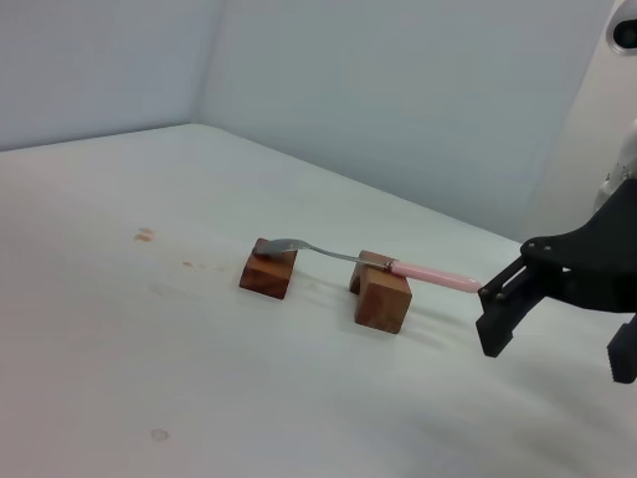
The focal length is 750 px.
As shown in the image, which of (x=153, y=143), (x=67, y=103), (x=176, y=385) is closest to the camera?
(x=176, y=385)

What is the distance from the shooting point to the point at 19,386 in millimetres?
319

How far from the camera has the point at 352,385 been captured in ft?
1.323

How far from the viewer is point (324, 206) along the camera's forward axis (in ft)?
2.346

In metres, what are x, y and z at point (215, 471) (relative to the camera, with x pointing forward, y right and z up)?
(0.305, -0.041, -0.093)

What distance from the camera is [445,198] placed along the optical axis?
0.843 meters

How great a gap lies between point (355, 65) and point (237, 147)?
0.518 feet

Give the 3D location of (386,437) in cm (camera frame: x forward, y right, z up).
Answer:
(36.6, 3.3, -9.6)

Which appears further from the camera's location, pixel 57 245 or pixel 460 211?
pixel 460 211

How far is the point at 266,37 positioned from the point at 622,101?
1.337 feet

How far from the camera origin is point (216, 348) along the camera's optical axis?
0.397m

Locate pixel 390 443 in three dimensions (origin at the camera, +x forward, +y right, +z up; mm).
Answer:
(362, 34, -98)

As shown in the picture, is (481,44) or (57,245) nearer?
(57,245)

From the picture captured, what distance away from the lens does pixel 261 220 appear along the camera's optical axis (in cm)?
61.9

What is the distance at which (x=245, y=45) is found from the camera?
859 mm

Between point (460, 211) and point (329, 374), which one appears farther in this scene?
point (460, 211)

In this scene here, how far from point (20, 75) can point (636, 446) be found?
497mm

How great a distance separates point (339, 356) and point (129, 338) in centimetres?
11.8

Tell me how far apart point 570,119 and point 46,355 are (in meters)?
0.700

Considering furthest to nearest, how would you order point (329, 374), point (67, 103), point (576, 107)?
point (576, 107) > point (67, 103) > point (329, 374)

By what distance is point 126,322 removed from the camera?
1.300ft

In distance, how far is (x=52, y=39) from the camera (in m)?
0.599

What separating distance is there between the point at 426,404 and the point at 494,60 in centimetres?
48.8
